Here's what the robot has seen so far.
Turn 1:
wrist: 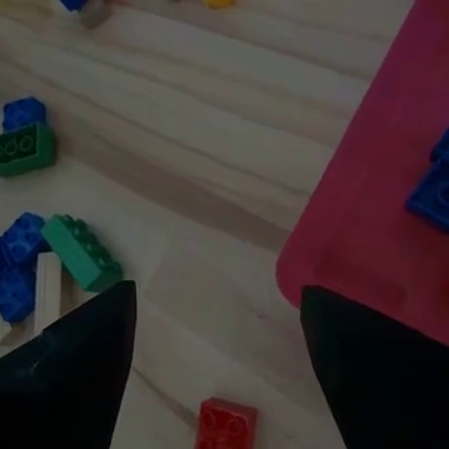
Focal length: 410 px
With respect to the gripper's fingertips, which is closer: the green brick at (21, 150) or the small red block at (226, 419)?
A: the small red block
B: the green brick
A: the small red block
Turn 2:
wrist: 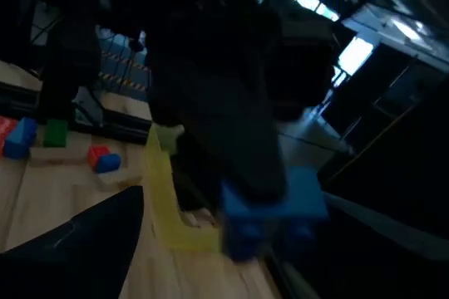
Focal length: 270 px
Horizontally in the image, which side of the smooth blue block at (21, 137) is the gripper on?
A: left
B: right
B: right
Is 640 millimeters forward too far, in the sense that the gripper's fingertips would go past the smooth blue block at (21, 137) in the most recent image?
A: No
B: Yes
B: Yes
